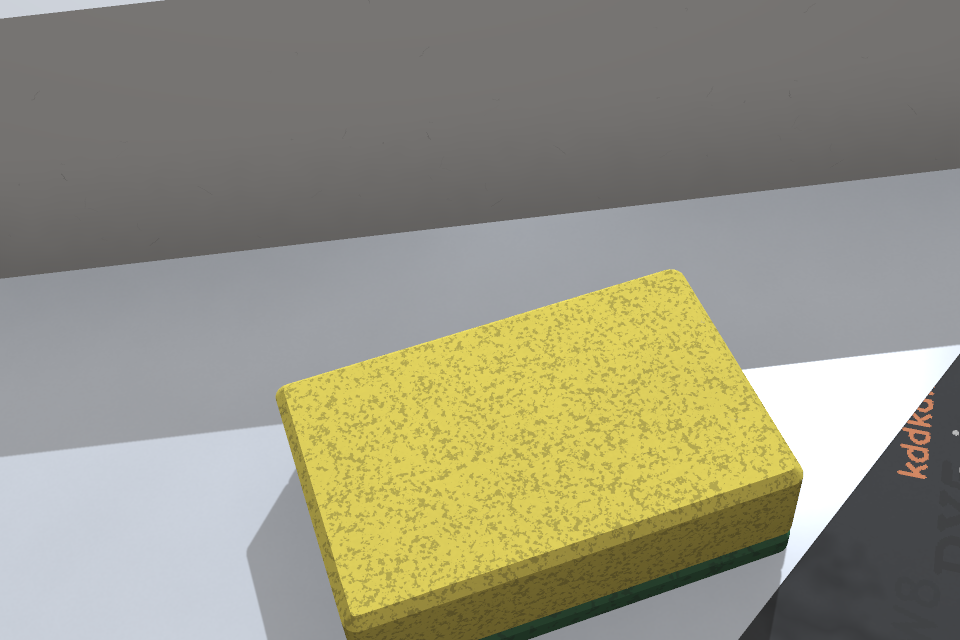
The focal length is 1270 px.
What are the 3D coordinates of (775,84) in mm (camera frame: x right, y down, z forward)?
(68, -54, 293)

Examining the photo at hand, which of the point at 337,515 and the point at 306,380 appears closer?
the point at 337,515

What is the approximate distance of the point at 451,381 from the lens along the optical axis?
25.1cm

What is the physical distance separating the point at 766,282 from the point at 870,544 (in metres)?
0.072

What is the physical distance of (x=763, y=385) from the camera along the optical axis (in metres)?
0.280

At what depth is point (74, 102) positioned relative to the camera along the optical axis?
10.92 inches

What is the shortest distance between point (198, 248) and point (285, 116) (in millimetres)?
48

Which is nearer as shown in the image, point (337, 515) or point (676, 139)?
point (337, 515)

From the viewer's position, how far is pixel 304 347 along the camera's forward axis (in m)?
0.295

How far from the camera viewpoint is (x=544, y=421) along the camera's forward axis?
0.798 ft

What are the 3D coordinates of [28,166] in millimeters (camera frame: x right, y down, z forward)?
(-103, -35, 290)

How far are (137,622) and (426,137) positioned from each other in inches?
4.90

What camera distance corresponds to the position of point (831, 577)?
24.9cm

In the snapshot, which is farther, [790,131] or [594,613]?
[790,131]

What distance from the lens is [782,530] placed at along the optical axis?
0.245m

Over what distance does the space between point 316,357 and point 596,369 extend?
0.244ft

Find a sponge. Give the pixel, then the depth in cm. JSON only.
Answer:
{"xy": [539, 468], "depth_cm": 23.6}

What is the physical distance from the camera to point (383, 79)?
281 mm
